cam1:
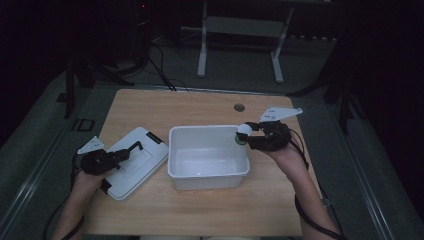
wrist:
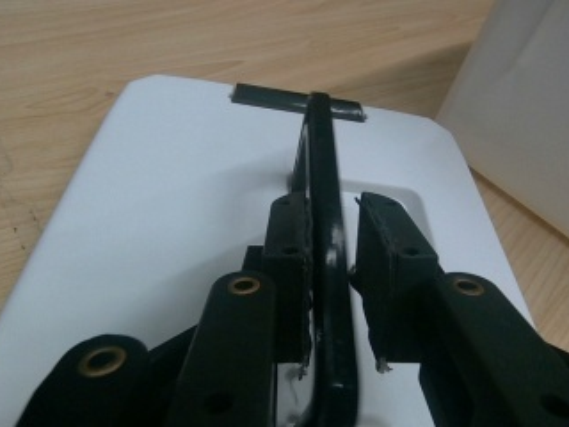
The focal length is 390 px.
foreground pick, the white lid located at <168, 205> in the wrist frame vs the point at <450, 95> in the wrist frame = the white lid located at <168, 205> in the wrist frame
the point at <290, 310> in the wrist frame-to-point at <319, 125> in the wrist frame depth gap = 3.7cm
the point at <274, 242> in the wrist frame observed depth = 8.0cm
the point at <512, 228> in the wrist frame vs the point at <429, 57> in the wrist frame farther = the point at <429, 57> in the wrist frame
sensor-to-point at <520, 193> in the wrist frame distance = 21.3cm
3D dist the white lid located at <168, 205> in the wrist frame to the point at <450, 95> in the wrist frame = 17.3cm
